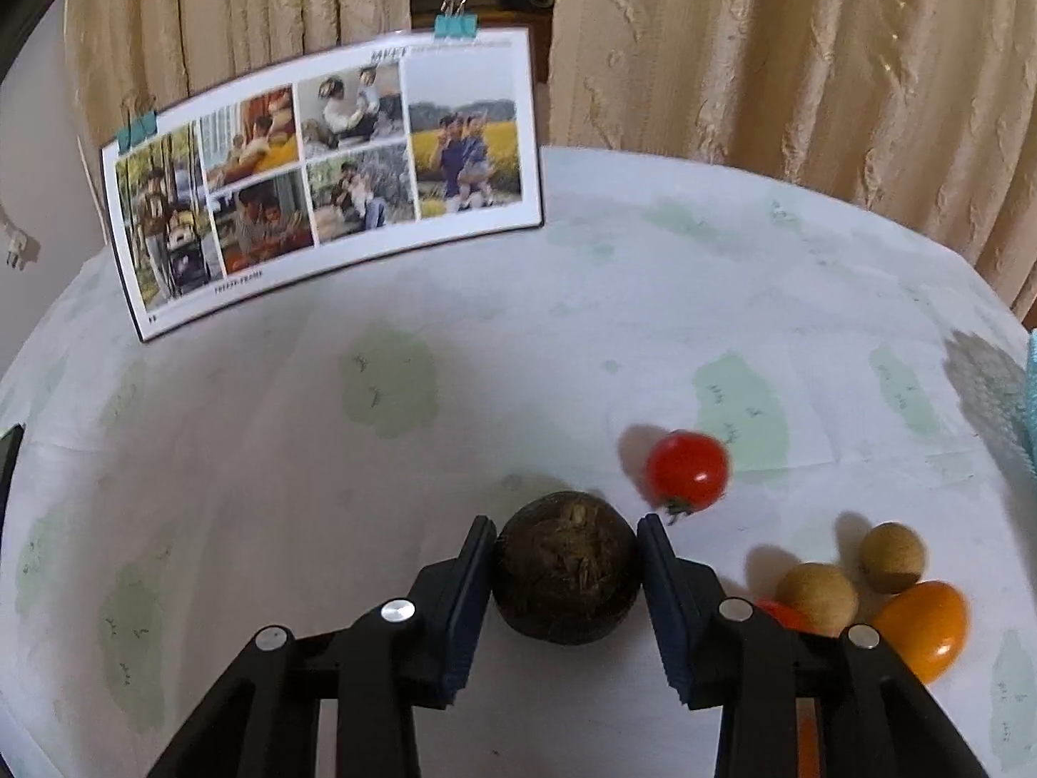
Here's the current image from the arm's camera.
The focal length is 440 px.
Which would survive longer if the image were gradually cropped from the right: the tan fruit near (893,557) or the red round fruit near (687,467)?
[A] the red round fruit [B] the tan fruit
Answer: A
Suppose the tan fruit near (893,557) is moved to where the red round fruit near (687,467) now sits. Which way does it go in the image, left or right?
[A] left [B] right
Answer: A
